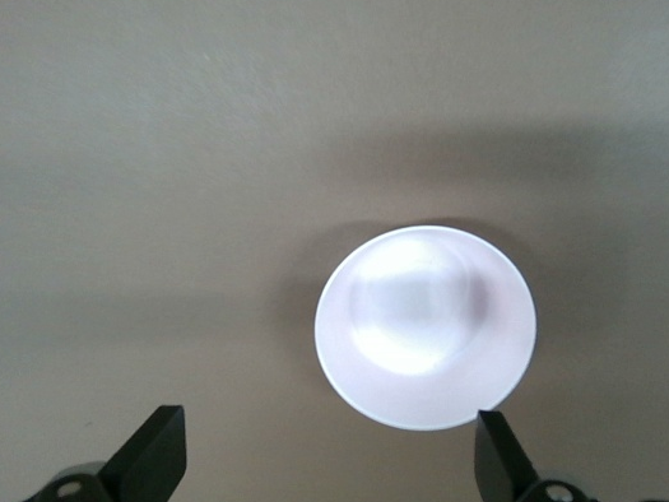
Query: Calculate the distance from the surface at (221, 330) to the pink bowl at (426, 326). Tell me briefly.
Result: About 12.9 cm apart.
Query: From the camera, how far is the surface at (449, 5)? Tell me briefly.
Result: Approximately 26.1 cm.
Query: Distance, the surface at (203, 269) to the surface at (12, 279)? Tell me briefly.
Result: ~12.1 cm
Query: Distance of the pink bowl at (426, 326) from the lens? Tell me briefly.
Result: About 30.6 cm.
Query: Estimate how far from the lens the surface at (203, 269) is. Tell me briefly.
Result: Somewhere near 30.6 cm.
Query: Please report the distance between the lens and the surface at (93, 179). Answer in a sentence.
Result: Its depth is about 29.7 cm.
Query: Along the viewing direction, how far away is the surface at (12, 279)? Tell me briefly.
Result: Maybe 31.6 cm.
